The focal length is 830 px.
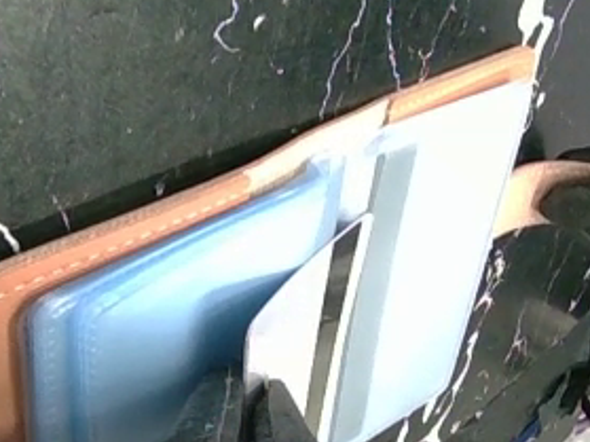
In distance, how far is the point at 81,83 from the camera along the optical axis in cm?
10.7

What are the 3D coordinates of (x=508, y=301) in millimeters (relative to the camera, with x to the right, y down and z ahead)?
(75, 29, 293)

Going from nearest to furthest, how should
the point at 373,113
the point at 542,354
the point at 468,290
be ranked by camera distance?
the point at 373,113
the point at 468,290
the point at 542,354

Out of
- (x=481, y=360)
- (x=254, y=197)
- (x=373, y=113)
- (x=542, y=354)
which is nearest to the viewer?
(x=254, y=197)

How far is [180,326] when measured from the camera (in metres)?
0.135

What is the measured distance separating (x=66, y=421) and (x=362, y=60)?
82mm

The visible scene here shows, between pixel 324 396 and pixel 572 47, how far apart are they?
116mm

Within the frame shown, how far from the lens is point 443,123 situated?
7.08 inches

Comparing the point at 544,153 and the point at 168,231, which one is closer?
the point at 168,231

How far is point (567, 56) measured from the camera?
0.229m

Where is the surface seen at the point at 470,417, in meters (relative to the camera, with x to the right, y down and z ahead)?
(0.071, 0.080, 0.334)

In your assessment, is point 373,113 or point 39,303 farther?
point 373,113

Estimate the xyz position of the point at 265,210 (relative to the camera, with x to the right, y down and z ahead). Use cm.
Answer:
(-0.5, -0.2, 14.0)

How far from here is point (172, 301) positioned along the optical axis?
13.0 cm

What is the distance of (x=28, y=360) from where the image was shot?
11.4cm

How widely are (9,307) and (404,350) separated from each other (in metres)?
0.124

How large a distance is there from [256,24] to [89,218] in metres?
0.039

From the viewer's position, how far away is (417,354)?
0.218m

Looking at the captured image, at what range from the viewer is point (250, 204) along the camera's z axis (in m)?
0.139

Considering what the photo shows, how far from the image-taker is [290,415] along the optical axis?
116mm

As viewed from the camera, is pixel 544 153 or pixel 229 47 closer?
pixel 229 47

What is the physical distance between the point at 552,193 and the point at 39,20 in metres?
0.183
